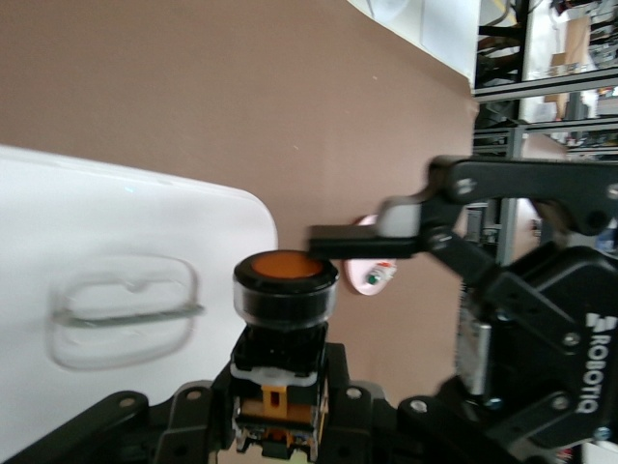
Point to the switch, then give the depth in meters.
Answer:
(285, 275), 0.118 meters

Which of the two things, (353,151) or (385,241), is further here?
(353,151)

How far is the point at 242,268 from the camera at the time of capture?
0.120m

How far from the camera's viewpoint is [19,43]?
0.365m

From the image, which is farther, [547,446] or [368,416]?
[547,446]

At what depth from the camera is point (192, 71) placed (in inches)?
19.72

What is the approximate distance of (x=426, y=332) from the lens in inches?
45.37

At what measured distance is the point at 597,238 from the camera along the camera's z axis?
135 millimetres

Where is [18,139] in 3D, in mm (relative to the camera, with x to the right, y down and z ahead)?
(-294, -96, 371)

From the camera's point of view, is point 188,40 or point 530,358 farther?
point 188,40

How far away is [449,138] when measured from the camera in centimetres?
114.1

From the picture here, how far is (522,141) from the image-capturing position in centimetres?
185.0

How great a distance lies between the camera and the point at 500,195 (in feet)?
0.433

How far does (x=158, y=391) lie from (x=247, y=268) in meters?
0.295

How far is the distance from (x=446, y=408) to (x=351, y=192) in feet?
2.315

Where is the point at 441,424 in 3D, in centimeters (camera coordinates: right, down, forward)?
(3.5, 5.1, 10.1)

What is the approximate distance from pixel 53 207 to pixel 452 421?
0.292 metres

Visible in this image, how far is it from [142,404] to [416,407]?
0.080 meters
